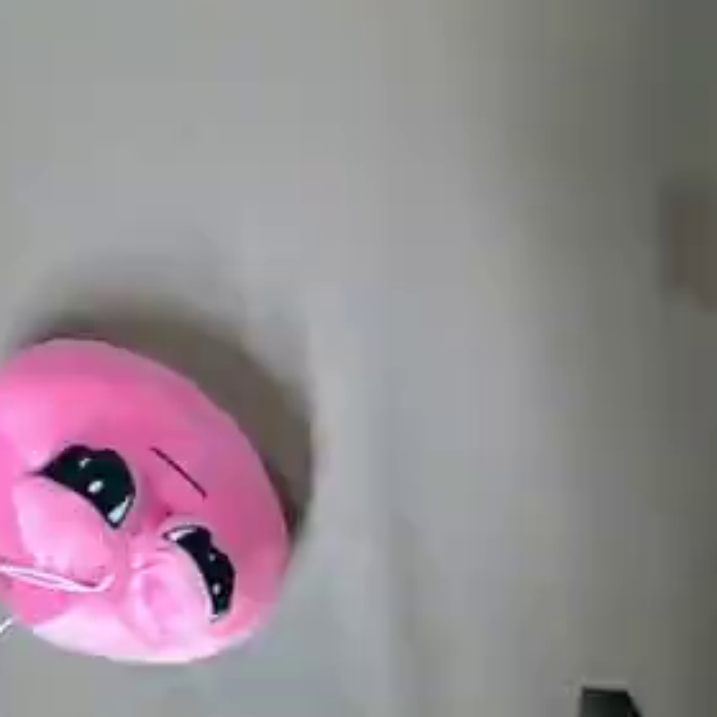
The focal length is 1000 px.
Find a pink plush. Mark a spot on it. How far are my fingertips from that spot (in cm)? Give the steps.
Where the fingertips would meet: at (292, 705), depth ≈ 15.6 cm
Pink plush: at (121, 503), depth ≈ 44.3 cm
Ahead = object depth - fingertip depth = 44.3 - 15.6 = 28.7 cm
Right of the fingertips ≈ -9.1 cm
Down from the fingertips ≈ 0.3 cm
Total distance = √(ahead² + right² + down²) = √(28.7² + (-9.1)² + 0.3²) = 30.1 cm
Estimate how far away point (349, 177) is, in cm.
56.6
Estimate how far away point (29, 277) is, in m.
0.587
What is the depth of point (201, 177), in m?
0.570
